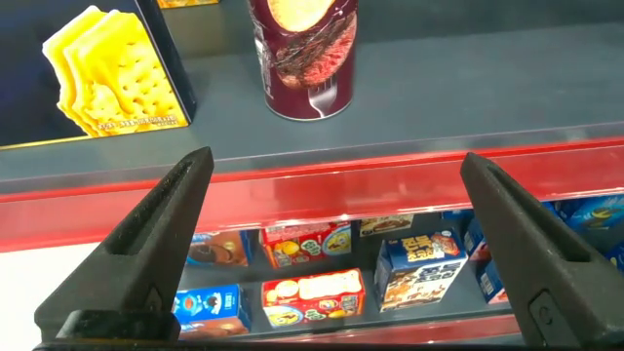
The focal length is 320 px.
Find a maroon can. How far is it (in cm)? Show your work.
Pixel: (303, 58)
Edge pixels: (259, 60), (354, 60)
Apparent size = 354 - 259 = 95 px
True size ≈ 5.9 cm
Depth = focal length * true size / apparent size = 320 * 5.9 / 95 = 19.9 cm
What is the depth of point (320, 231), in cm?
51.9
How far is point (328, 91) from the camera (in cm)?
20.4
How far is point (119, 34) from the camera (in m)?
0.173
